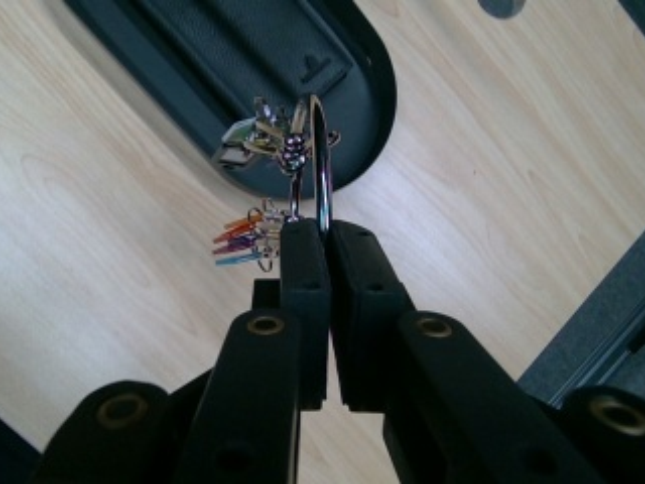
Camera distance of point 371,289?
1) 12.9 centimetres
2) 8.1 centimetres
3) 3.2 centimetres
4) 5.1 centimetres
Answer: 2
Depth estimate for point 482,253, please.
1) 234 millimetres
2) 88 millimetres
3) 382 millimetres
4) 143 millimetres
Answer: 3
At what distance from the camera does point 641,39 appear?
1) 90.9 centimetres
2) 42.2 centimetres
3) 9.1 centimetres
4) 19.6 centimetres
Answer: 2
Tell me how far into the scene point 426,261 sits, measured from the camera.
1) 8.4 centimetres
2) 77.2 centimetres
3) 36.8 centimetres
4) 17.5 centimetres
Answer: 3
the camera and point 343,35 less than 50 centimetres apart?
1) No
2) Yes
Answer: 2
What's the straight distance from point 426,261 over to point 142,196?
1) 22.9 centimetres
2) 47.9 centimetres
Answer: 1
